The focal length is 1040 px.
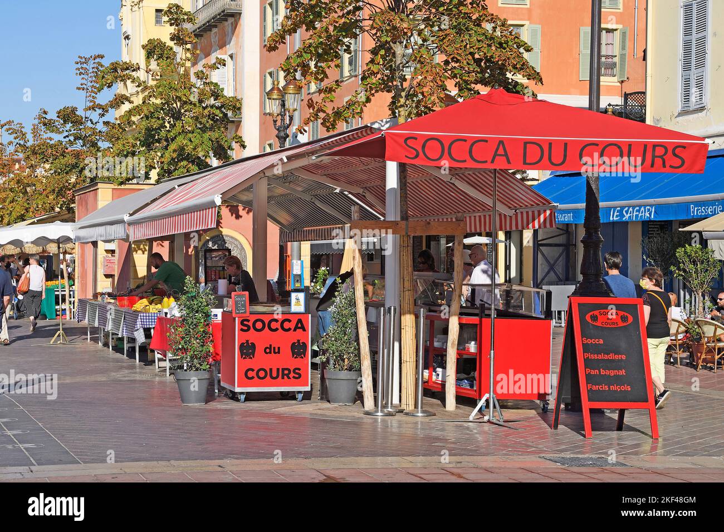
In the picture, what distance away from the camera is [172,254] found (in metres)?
30.4

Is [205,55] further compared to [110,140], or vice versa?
[205,55]

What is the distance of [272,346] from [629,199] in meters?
12.1

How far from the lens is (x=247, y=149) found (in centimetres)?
4425

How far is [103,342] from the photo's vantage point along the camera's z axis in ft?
69.8

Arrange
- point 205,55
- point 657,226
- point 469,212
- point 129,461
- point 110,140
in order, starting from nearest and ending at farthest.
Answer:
point 129,461, point 469,212, point 657,226, point 110,140, point 205,55

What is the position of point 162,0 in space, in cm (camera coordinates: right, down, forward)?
(-1090, -1449, 5666)

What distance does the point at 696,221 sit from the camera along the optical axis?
22031 millimetres

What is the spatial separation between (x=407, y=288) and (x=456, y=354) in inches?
40.1

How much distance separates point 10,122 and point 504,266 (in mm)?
26143

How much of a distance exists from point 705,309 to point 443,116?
10.1 metres

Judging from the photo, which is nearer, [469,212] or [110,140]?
[469,212]

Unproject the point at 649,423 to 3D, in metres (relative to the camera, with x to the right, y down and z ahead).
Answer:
(2.93, 1.61, 10.59)

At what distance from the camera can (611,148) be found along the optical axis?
9445mm

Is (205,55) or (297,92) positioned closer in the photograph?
(297,92)

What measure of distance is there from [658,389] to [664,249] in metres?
11.5

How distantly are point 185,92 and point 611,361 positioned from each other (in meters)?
23.7

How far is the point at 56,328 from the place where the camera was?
2700 cm

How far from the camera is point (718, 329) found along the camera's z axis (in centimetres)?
1659

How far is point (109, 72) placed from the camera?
3155 cm

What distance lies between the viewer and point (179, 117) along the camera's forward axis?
106 ft

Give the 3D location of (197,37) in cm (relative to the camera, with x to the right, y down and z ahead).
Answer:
(-793, -1108, 5016)

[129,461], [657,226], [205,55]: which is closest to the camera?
[129,461]
